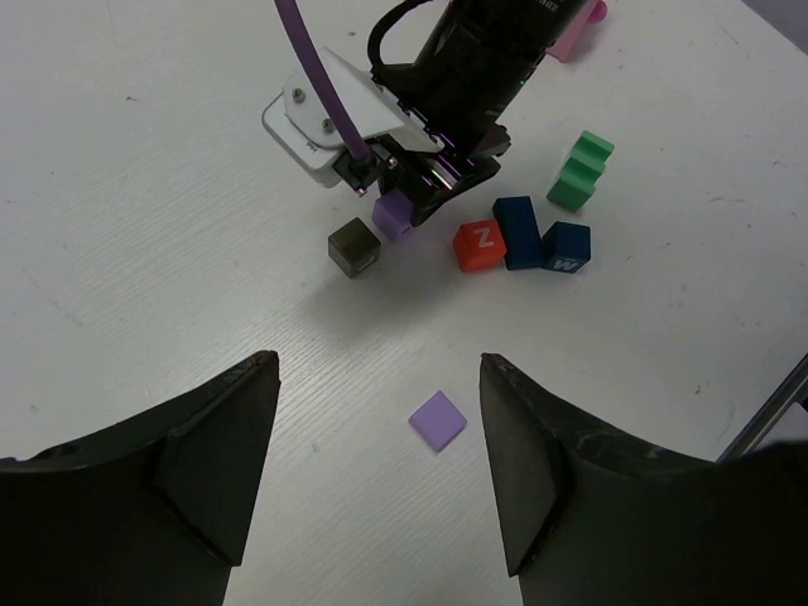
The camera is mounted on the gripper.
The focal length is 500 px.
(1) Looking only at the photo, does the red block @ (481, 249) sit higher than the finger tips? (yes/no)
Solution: yes
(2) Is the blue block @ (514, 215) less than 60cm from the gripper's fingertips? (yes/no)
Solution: yes
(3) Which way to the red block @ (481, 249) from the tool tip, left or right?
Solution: right
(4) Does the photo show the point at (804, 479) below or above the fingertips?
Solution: below
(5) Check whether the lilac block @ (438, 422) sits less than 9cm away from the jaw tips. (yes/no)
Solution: no
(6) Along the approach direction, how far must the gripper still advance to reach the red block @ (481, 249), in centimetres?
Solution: 19.1
